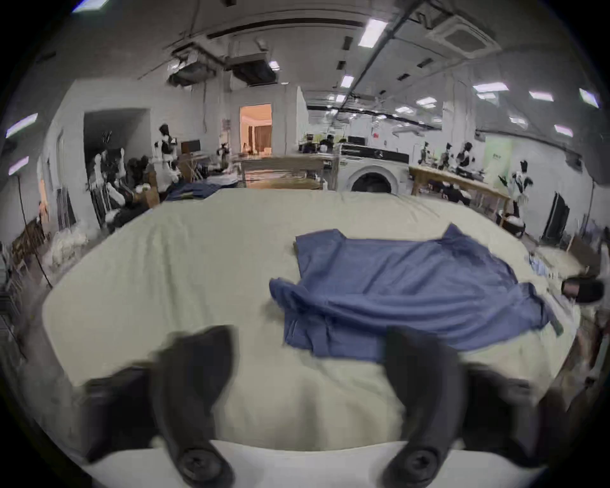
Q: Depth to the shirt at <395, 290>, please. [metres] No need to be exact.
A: 0.29
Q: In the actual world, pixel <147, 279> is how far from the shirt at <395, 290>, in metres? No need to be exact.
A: 0.51
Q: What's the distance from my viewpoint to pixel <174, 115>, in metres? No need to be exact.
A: 3.25
